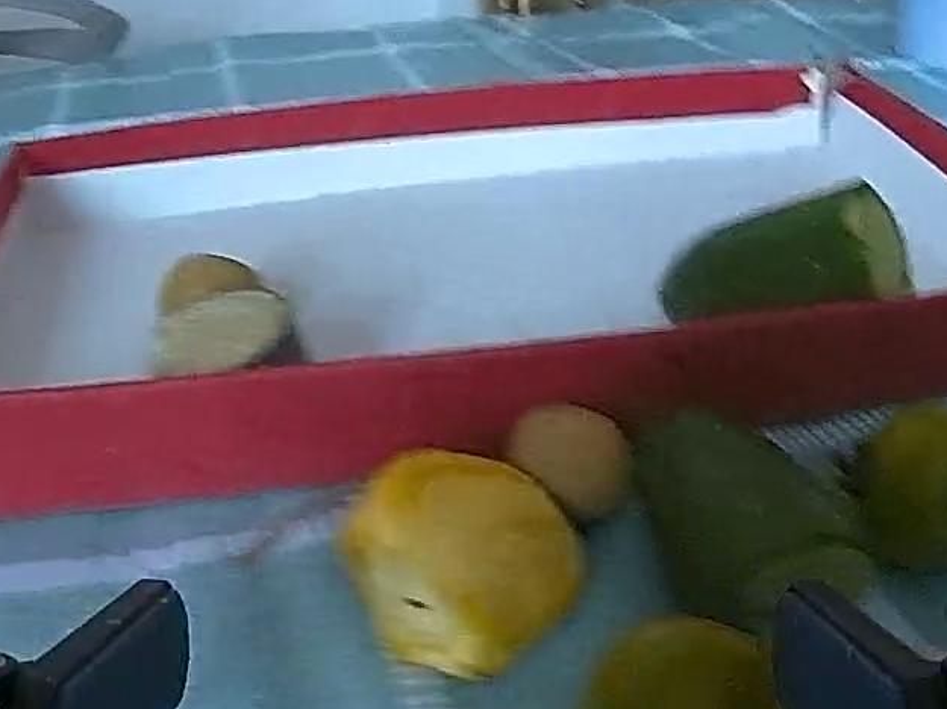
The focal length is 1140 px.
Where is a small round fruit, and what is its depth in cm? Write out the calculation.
Pixel: (573, 450)
Edge pixels: (528, 412), (626, 499)
Span in pixels = √((626 - 528)² + (499 - 412)²) = 131 px
True span ≈ 2.7 cm
Distance from the camera = focal length × true span / span in pixels = 1140 × 2.7 / 131 = 23.5 cm
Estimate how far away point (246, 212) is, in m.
0.40
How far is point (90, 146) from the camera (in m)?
0.39
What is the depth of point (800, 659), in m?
0.12
